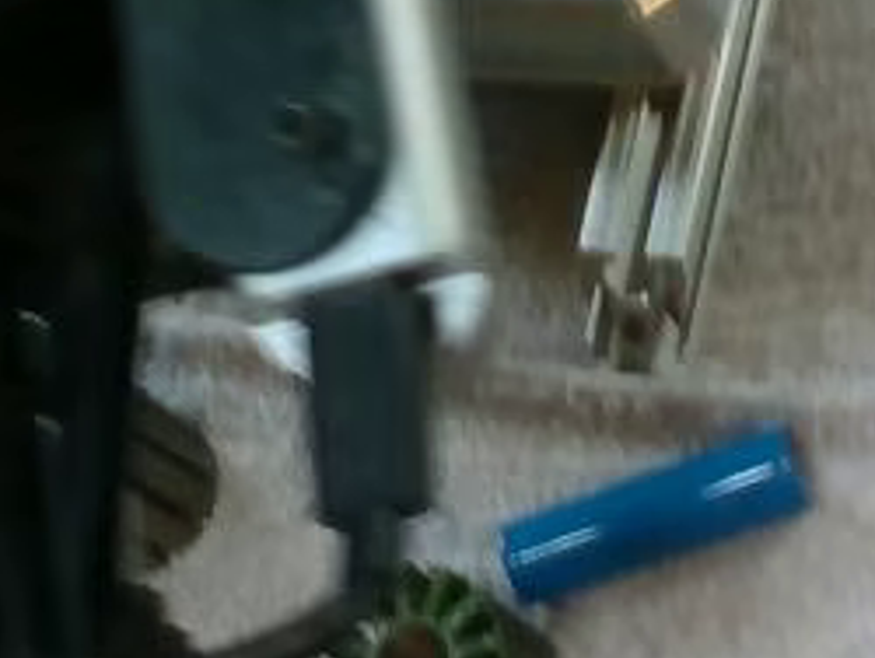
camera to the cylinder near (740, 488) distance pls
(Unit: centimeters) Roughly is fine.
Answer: Estimated at 44 cm.
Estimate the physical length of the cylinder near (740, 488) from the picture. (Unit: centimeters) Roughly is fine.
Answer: Probably 7 cm.
